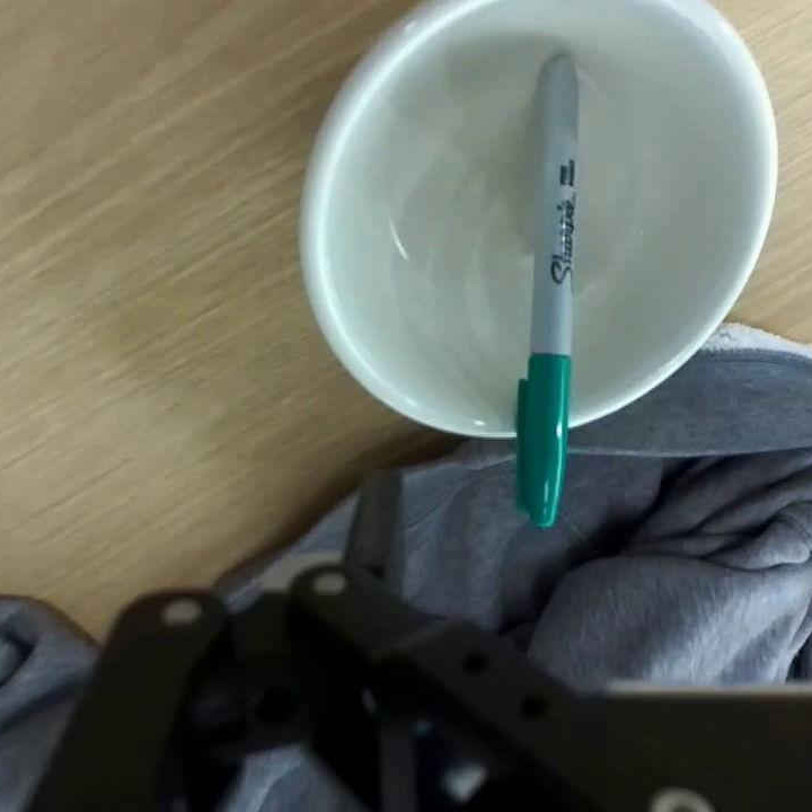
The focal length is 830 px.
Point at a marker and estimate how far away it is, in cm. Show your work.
Pixel: (552, 270)
Endpoints: (535, 524), (566, 54)
Span in pixels = sqrt((566 - 535)^2 + (524 - 54)^2) = 471 px
Physical span: about 13.6 cm
Distance = focal length * physical span / span in pixels = 830 * 13.6 / 471 = 24.0 cm
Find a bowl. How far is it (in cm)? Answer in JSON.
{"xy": [429, 224], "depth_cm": 26.6}
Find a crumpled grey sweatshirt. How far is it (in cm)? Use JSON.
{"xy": [687, 565], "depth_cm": 31.7}
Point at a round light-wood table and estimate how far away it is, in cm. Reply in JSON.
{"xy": [24, 283], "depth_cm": 24.9}
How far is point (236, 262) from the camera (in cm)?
26.2
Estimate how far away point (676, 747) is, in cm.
8.7
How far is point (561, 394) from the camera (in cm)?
23.8
